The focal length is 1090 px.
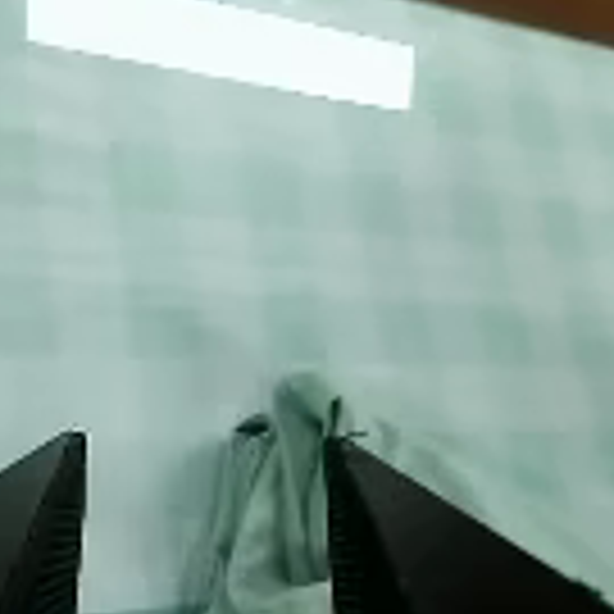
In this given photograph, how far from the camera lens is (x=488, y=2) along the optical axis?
30.12 inches

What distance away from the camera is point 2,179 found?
0.50m

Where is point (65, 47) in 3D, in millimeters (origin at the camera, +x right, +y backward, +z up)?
(-122, -547, 132)

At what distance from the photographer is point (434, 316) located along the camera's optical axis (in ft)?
2.07

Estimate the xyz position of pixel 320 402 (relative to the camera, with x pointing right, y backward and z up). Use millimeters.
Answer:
(7, -535, -47)

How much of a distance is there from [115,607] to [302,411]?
0.430 feet

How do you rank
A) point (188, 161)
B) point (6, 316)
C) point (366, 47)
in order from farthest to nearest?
point (366, 47), point (188, 161), point (6, 316)

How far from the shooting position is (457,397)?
2.036 ft

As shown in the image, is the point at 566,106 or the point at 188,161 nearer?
the point at 188,161

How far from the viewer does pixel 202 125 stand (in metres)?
0.58

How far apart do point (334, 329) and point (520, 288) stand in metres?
0.15

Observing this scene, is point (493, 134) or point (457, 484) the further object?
point (493, 134)

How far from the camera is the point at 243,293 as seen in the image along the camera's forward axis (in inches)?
22.03

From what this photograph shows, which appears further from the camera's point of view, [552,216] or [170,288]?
[552,216]

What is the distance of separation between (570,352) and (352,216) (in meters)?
0.17

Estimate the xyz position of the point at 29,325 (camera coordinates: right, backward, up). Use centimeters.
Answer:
(-12.5, -48.5, -0.8)

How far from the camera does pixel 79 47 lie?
552 mm

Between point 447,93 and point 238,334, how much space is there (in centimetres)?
25.2

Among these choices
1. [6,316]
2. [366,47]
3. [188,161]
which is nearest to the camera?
[6,316]

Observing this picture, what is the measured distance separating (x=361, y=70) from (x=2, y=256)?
10.91 inches

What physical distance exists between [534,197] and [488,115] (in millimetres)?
61

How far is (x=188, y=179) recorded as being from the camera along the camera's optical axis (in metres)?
0.56

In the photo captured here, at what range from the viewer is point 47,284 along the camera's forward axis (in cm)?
49.7
